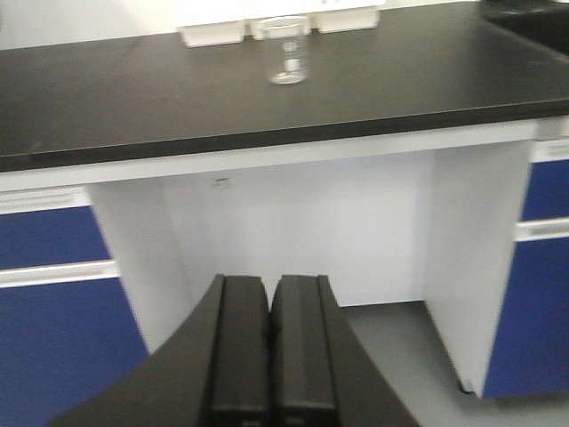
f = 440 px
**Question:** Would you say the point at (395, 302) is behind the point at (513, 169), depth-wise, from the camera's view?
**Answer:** yes

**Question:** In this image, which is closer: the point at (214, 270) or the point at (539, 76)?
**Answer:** point at (539, 76)

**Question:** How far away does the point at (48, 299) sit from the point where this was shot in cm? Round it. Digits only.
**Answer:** 71

